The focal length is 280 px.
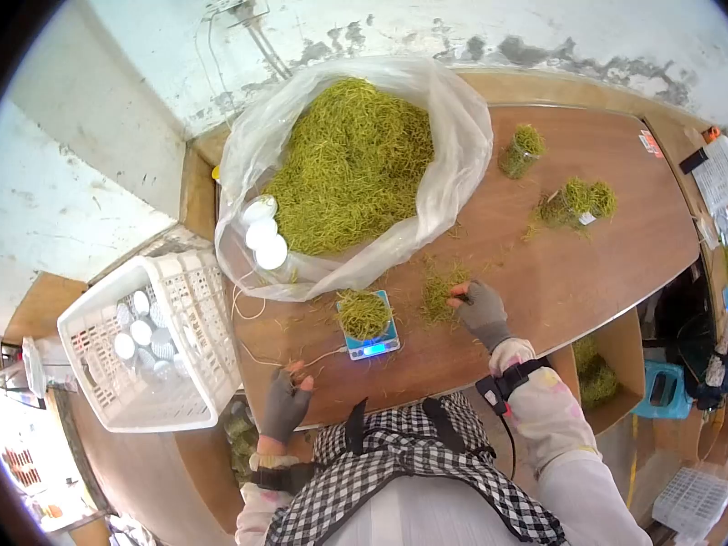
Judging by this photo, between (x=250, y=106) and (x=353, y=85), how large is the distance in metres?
0.22

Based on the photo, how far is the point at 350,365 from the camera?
56.2 cm

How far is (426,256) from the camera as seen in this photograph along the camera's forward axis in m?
0.60

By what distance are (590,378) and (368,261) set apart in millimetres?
1410

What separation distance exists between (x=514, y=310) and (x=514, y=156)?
37.0 centimetres

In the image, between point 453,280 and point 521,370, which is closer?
point 521,370

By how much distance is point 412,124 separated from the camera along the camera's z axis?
58.6cm

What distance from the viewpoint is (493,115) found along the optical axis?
68.1cm

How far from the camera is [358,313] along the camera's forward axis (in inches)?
17.18

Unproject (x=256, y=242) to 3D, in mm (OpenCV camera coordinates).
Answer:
(-251, -70, 617)

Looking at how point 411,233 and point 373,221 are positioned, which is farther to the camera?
point 373,221

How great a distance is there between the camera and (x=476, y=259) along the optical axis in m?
0.60

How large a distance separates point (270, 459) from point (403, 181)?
0.61 metres

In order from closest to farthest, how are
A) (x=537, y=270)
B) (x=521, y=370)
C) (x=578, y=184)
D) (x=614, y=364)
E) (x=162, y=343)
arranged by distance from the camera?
(x=521, y=370)
(x=578, y=184)
(x=537, y=270)
(x=162, y=343)
(x=614, y=364)

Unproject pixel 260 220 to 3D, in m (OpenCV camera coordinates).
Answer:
(-0.241, -0.121, 0.611)

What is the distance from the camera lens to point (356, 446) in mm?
340

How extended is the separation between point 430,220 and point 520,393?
0.35 meters

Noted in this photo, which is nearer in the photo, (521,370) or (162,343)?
(521,370)

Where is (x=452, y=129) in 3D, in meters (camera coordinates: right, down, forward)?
(0.190, -0.323, 0.543)

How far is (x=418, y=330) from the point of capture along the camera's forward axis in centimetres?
56.9

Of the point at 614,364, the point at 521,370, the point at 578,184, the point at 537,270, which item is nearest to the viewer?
the point at 521,370

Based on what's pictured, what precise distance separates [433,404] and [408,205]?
16.25 inches

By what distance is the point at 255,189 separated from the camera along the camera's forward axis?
2.146ft
